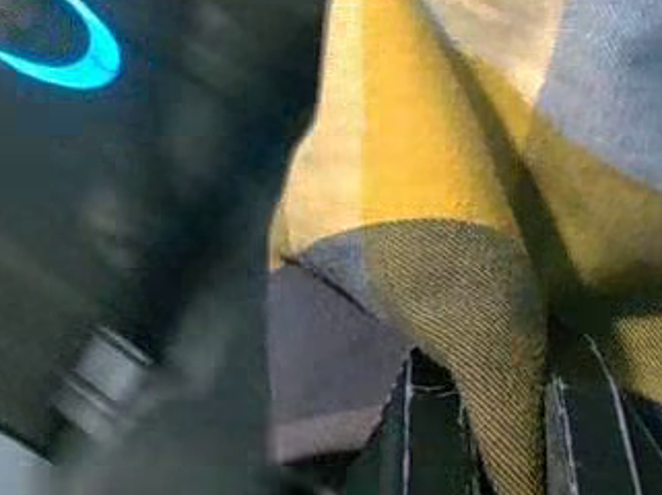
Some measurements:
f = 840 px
range to the spot at pixel (211, 62) (mm): 404
the spot at pixel (27, 79) camera depth (mm): 375
the spot at pixel (337, 454) distance to camera (mm): 107
measured depth of the spot at pixel (124, 351) (mm): 387
farther one between the spot at pixel (291, 353) and the spot at pixel (104, 275): spot at pixel (104, 275)
the spot at pixel (557, 351) → the spot at pixel (27, 79) length (mm): 334
